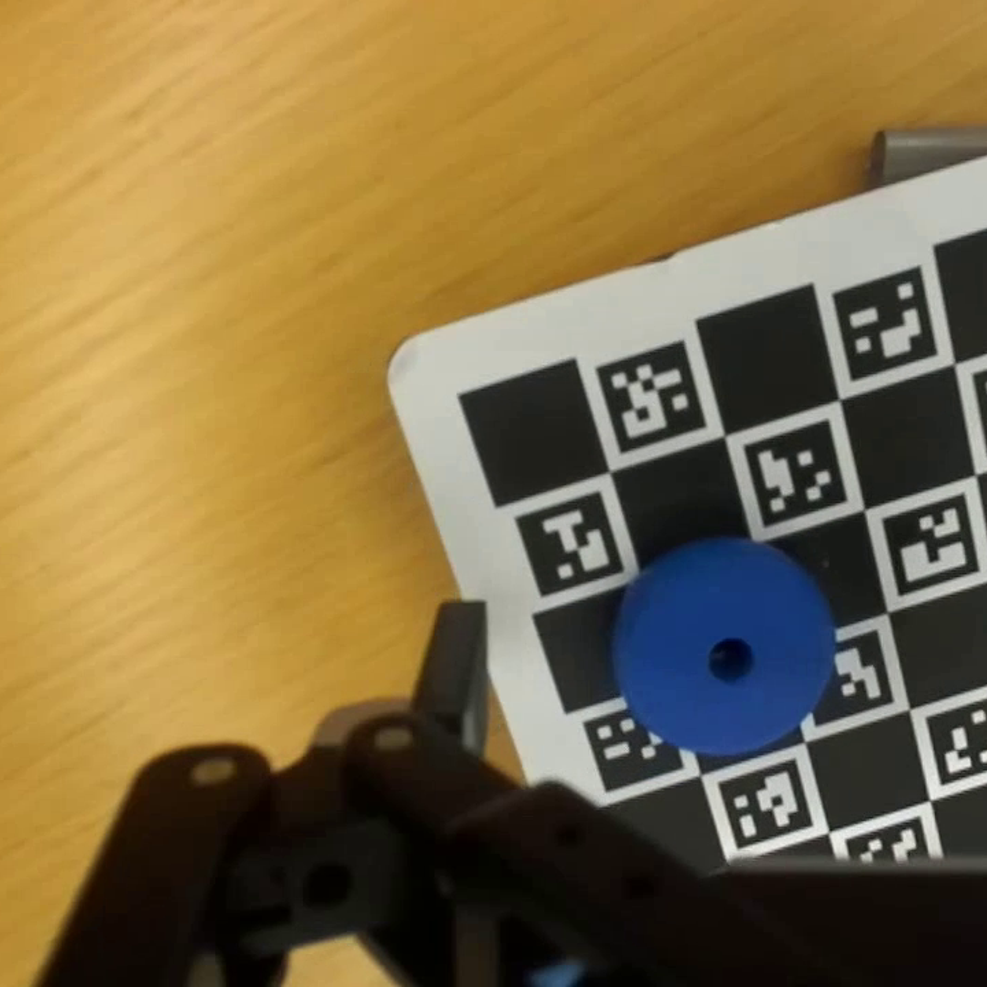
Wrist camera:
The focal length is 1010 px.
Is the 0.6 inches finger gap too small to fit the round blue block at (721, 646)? yes
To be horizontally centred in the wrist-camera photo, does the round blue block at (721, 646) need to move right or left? left
